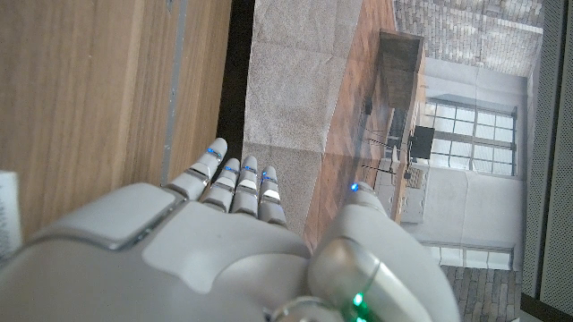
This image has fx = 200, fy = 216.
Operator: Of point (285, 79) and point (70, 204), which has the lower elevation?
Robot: Point (70, 204).
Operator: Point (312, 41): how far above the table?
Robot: Approx. 8.0 inches.
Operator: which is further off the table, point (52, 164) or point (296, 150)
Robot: Point (296, 150).
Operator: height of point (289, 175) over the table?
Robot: Approx. 7.4 inches.
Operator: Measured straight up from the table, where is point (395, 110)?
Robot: Approx. 17.2 inches.
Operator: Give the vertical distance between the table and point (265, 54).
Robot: Approx. 3.8 inches.
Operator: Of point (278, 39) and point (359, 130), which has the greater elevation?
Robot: Point (359, 130).
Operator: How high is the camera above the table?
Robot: Approx. 4.6 inches.
